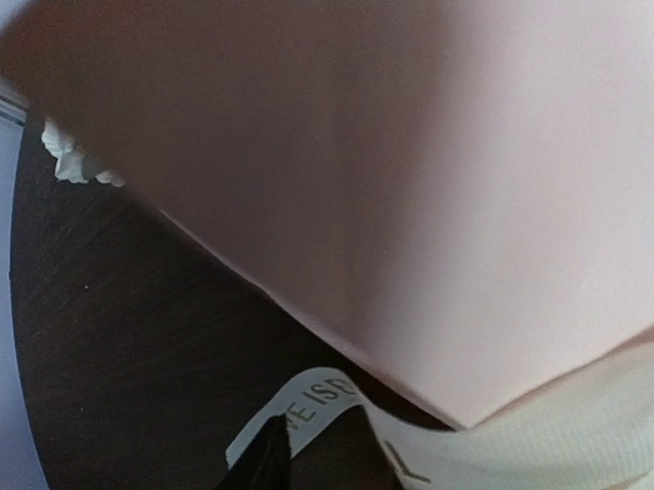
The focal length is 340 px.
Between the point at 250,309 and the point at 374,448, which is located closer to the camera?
the point at 374,448

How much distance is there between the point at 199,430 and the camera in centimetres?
14.7

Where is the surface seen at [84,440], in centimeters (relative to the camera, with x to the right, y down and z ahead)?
(-17.7, 13.0, 17.3)

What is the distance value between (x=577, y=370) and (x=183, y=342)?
177 mm

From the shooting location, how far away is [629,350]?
97 millimetres

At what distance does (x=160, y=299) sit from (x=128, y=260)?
3.9cm

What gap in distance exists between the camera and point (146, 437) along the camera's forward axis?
6.16 inches

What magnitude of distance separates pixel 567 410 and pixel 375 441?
0.08m

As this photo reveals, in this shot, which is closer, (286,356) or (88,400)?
(286,356)

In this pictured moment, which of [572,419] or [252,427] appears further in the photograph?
[252,427]

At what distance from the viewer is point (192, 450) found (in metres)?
0.15

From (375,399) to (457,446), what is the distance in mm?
38

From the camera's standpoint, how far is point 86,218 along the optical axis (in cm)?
20.2

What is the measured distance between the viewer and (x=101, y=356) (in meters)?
0.18

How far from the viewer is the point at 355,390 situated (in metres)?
0.13

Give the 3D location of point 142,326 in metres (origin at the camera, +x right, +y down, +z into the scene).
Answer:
(-0.107, 0.039, 0.168)

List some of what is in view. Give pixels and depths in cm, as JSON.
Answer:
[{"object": "ribbon", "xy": [318, 399], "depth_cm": 13.4}]

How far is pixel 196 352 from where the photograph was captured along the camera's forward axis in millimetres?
154
